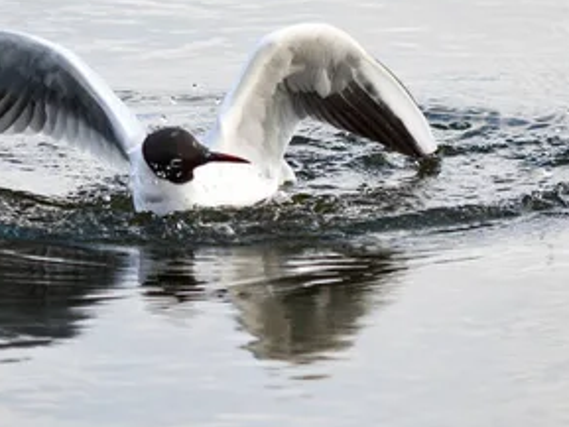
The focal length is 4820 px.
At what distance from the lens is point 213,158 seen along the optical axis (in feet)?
62.1

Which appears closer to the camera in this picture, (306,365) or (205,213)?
(306,365)

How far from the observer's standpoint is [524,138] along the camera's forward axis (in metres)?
20.6

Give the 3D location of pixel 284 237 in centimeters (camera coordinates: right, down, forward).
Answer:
(0, 9, 1797)

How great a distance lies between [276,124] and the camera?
19935 mm

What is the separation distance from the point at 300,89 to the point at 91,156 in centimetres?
121

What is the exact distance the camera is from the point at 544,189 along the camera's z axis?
1898 cm

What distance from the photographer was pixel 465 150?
20427 mm

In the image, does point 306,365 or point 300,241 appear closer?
point 306,365

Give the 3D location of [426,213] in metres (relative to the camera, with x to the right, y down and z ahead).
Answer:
(0.54, 0.00, 18.48)

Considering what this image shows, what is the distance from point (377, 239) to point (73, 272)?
141 centimetres

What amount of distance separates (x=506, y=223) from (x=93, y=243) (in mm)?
1562

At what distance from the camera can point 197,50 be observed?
23.1 metres

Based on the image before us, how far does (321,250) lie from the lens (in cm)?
1760

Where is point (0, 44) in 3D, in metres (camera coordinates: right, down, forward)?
(-1.17, -0.70, 19.84)

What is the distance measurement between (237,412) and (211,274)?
10.7 feet

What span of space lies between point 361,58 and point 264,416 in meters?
6.07

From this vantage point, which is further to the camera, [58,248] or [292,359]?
[58,248]

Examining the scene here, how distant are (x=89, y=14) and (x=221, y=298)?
812cm

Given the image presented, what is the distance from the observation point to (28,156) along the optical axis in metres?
21.0

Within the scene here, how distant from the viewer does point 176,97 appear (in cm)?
2163
